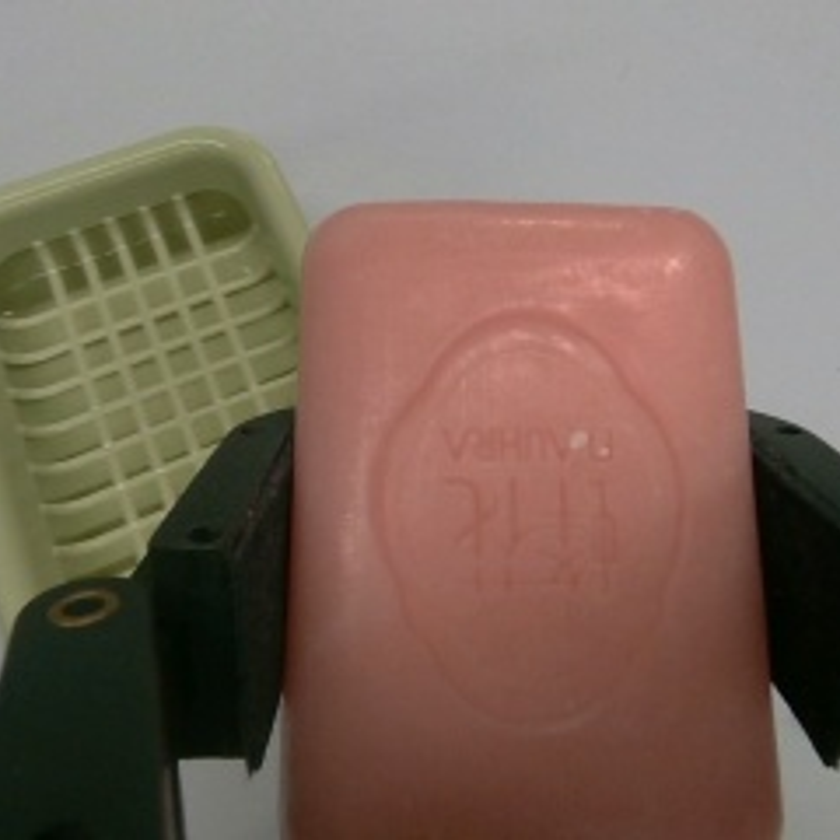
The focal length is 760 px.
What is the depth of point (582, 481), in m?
0.08
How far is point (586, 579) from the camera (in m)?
0.08
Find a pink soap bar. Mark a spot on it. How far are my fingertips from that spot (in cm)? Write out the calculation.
Where the fingertips would meet: at (495, 471), depth ≈ 11.4 cm
Pink soap bar: at (530, 677), depth ≈ 7.6 cm
Ahead = object depth - fingertip depth = 7.6 - 11.4 = -3.8 cm
Right of the fingertips ≈ 0.0 cm
Down from the fingertips ≈ 1.8 cm
Total distance = √(ahead² + right² + down²) = √((-3.8)² + 0.0² + 1.8²) = 4.2 cm
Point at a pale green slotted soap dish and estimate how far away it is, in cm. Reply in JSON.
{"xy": [106, 274], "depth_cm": 18.5}
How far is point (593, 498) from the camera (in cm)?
7.9
